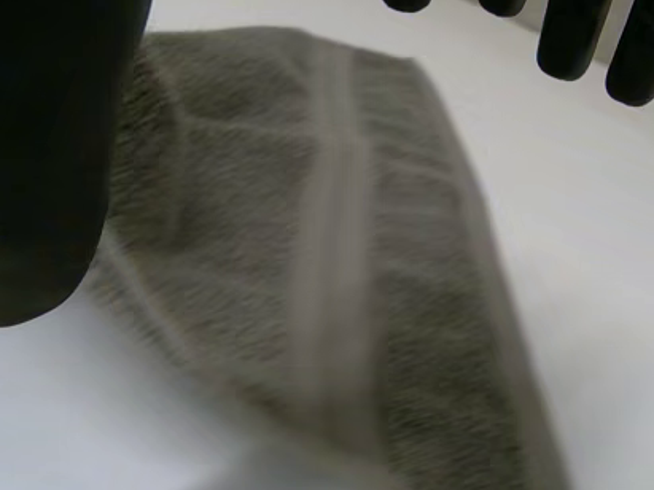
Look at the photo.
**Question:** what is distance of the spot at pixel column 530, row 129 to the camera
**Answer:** around 0.474m

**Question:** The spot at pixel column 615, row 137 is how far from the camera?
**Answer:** around 0.502m

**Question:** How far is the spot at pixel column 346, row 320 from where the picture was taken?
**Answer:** around 0.262m

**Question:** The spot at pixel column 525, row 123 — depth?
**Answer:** around 0.482m

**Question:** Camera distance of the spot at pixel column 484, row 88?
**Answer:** around 0.531m

